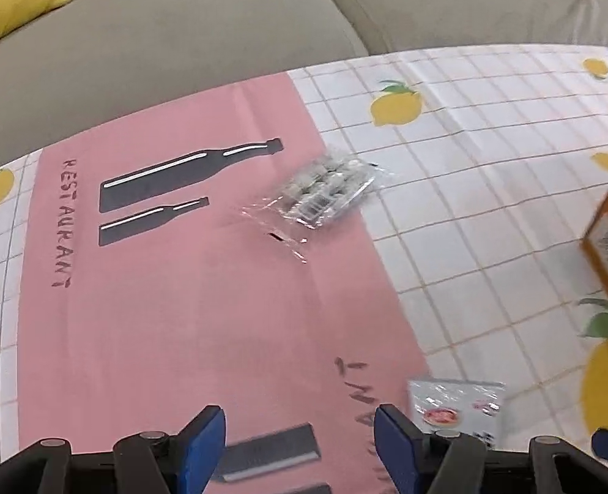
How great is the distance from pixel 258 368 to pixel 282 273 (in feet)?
0.24

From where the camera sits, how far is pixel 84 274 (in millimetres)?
341

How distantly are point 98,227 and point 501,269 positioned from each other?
0.33 metres

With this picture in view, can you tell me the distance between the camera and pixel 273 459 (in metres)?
0.25

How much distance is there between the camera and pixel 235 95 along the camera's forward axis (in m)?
0.47

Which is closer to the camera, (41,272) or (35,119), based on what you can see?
(41,272)

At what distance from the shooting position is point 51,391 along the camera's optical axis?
28.3 centimetres

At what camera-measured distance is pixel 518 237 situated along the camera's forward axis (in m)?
0.34

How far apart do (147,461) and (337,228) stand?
0.918 feet

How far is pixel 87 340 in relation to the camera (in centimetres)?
30.6

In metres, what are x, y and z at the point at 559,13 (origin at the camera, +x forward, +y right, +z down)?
(0.591, 0.409, -0.394)

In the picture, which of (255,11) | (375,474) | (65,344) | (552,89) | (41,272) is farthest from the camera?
(255,11)

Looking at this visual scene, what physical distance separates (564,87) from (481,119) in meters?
0.16

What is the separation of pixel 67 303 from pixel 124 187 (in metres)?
0.12

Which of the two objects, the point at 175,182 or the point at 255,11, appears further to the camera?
the point at 255,11

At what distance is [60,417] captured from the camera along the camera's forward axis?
27.1 cm

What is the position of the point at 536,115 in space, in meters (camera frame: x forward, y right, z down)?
(0.430, 0.245, -0.147)

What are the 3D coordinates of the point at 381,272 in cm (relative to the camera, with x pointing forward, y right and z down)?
(32.4, 5.5, 1.7)

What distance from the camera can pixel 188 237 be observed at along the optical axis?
0.35 meters

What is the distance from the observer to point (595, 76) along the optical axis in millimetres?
488

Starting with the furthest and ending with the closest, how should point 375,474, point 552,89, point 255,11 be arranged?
point 255,11 > point 552,89 > point 375,474

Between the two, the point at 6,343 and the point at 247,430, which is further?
the point at 6,343

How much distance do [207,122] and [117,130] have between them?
0.343ft
